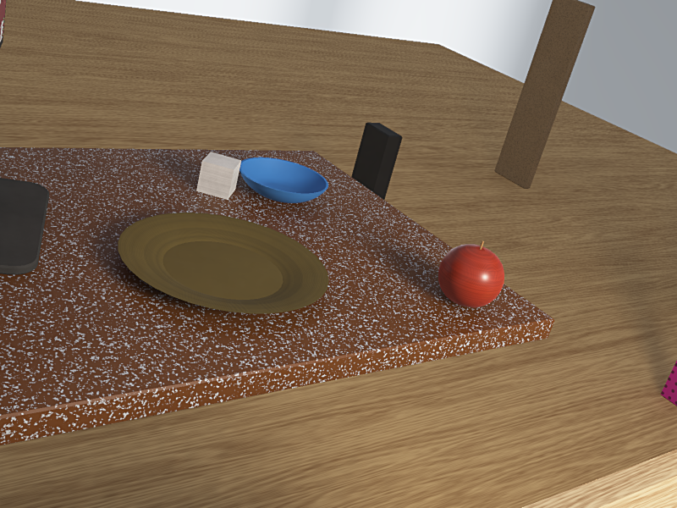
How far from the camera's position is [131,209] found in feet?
3.44

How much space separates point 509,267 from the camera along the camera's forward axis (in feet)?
10.05

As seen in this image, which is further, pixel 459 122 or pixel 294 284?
pixel 459 122

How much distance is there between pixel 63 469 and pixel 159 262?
852mm

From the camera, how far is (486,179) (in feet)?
13.04

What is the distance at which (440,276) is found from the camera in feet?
3.33

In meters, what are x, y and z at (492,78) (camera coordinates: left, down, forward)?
(-1.153, -1.311, 6.367)

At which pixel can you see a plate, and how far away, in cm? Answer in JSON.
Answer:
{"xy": [222, 262], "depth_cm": 96.9}

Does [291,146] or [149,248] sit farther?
[291,146]

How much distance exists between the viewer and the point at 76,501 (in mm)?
1544

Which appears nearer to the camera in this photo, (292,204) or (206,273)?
(206,273)

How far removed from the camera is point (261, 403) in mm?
1954

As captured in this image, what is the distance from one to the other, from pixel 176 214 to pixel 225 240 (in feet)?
0.22

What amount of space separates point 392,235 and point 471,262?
0.678ft

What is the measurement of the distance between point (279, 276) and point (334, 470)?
93.7 centimetres

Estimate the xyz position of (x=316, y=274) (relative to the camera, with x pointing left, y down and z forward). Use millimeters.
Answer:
(25, 24, 976)

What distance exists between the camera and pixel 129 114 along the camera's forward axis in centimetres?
355.8

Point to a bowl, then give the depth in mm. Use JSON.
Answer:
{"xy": [282, 179], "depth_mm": 1251}

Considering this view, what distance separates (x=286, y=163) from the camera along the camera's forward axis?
4.134 feet
